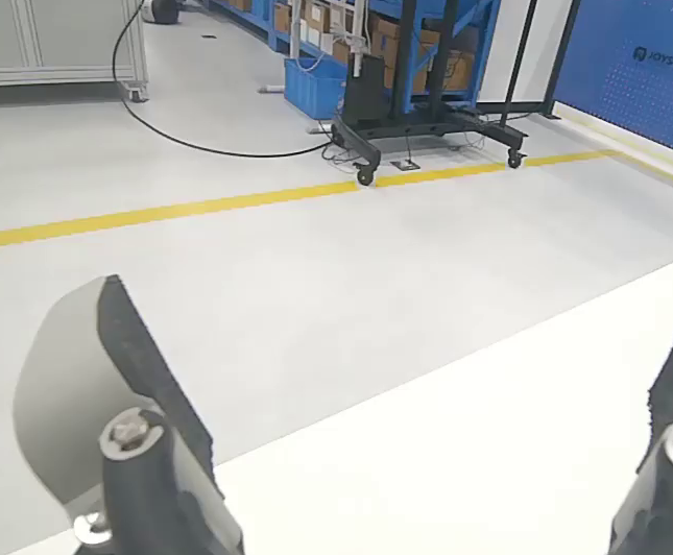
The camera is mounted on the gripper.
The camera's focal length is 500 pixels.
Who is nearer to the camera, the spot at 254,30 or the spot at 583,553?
the spot at 583,553
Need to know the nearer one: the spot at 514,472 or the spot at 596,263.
the spot at 514,472
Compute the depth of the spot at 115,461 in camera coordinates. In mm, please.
approximately 82 millimeters
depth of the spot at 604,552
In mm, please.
approximately 319 millimeters
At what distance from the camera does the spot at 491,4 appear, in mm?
approximately 2857 millimeters
